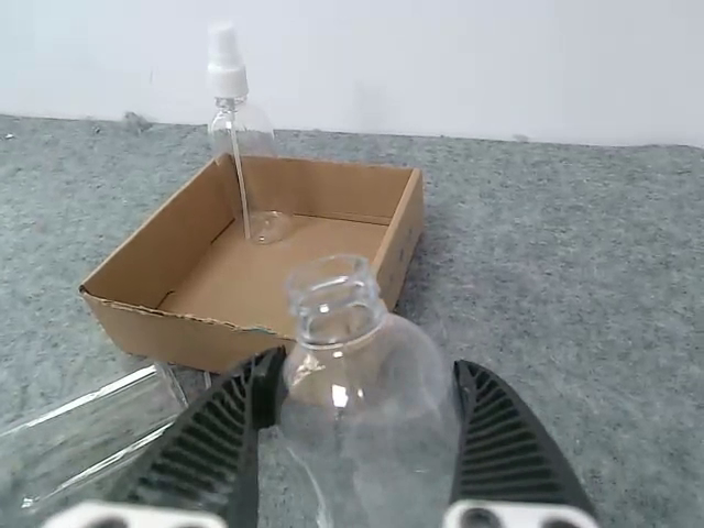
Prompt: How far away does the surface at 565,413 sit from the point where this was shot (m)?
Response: 0.249 metres or so.

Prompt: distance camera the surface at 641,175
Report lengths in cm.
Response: 40.0 centimetres.

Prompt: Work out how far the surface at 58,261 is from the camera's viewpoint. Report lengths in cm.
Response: About 38.9 centimetres.

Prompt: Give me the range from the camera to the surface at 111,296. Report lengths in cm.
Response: It's roughly 29.7 centimetres from the lens.

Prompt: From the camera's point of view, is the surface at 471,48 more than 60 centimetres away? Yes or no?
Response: No.

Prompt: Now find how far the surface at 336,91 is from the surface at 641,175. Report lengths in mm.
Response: Around 278 millimetres, point to point.

